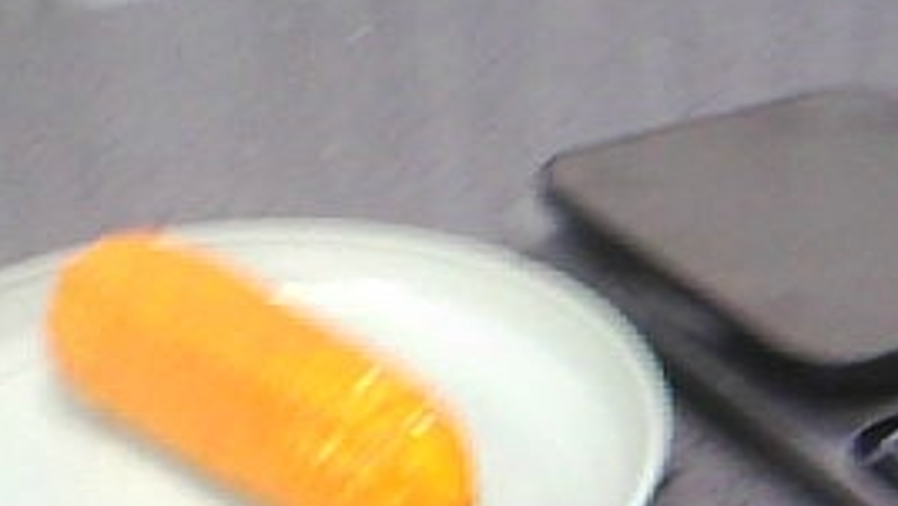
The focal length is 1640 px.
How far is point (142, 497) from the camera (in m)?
0.385
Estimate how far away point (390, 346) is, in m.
0.441
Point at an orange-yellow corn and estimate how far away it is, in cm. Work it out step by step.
Position in the image: (165, 340)
Edge pixels: (213, 478), (308, 319)
Size in the image = sqrt((308 - 213)^2 + (478 - 319)^2) = 185 px
True size: about 4.2 cm
Depth = focal length * true size / size in the image = 1640 * 4.2 / 185 = 37.2 cm
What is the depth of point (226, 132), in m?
0.592
